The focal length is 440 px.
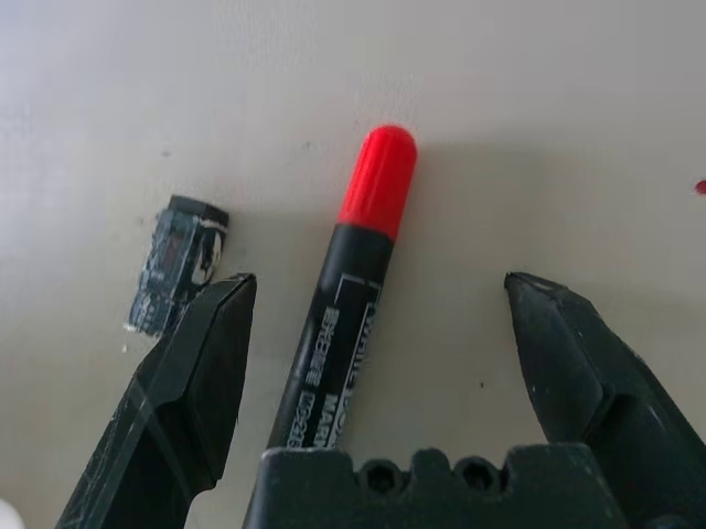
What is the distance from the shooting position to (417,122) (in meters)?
0.136

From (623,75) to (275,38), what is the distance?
11.3 cm

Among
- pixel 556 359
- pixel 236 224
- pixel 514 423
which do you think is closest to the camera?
pixel 556 359

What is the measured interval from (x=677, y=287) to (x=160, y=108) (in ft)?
0.580

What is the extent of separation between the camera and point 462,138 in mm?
132

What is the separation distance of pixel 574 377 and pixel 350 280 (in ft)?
0.188

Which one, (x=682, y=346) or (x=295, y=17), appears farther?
(x=295, y=17)

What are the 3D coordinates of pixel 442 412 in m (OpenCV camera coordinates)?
(0.027, 0.041, 0.121)

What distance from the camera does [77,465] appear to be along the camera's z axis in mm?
148

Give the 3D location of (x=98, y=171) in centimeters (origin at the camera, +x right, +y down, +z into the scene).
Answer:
(-9.6, -3.6, 16.7)

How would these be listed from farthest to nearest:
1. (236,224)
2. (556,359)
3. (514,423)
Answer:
1. (236,224)
2. (514,423)
3. (556,359)

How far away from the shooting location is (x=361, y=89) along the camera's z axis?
14.3 cm

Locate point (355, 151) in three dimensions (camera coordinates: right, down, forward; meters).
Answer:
(0.003, -0.037, 0.140)

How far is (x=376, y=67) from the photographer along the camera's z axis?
0.143 metres

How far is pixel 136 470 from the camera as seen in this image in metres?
0.066

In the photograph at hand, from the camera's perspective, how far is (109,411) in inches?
5.85

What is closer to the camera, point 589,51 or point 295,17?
point 589,51

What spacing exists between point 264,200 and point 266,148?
18 mm

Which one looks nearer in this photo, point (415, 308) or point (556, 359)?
point (556, 359)

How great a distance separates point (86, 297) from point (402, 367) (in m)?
0.118

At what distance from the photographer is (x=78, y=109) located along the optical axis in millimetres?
174

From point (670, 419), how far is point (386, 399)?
0.071m

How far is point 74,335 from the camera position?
0.518 ft
